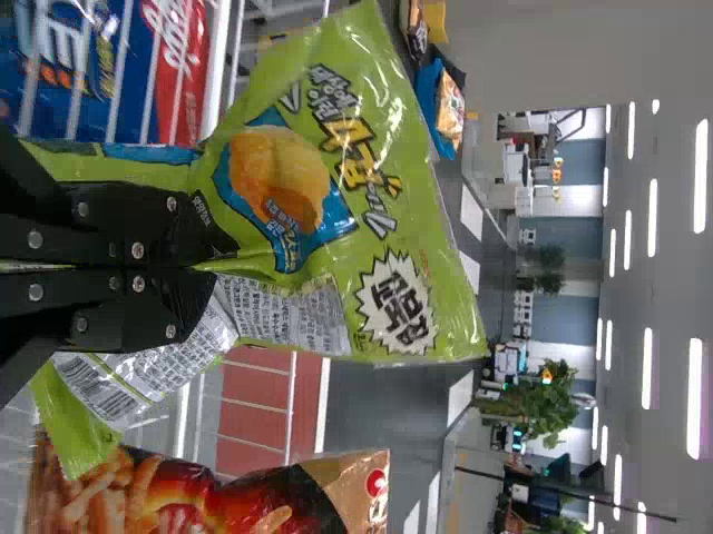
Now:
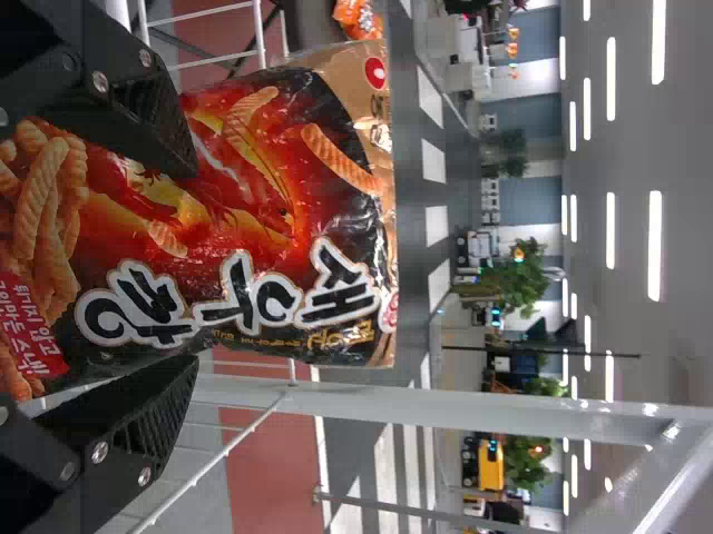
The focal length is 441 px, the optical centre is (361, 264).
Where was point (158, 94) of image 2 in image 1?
moved
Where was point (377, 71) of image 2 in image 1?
[377, 481]
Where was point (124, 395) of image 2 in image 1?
out of view
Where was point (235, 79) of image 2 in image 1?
[260, 485]
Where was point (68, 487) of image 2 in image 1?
on the gripper
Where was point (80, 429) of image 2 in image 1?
on the gripper
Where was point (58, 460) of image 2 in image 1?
on the gripper
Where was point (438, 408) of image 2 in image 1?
out of view
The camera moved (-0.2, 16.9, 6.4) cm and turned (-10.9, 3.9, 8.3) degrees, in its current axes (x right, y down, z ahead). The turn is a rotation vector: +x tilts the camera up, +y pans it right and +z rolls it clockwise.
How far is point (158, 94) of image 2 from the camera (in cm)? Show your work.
Same point in image 1: it moved, so can't triangulate
Depth ≈ 13.0 cm
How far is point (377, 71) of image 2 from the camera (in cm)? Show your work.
Same point in image 1: (377, 481)
Lens distortion: small
Corrected for the turn = (377, 481) rotated by (10.9, -3.9, -8.3) degrees = (370, 382)
Parallax in y = 382 - 71 = 311 px
Pixels from centre = 382 - 264 = 118 px
Depth = (focal length * move down - pixels from centre * move ahead) / parallax = (441 * 16.9 - 118 * 6.4) / 311 = (7452.9 - 755.2) / 311 = 6697.7 / 311 = 21.5 cm
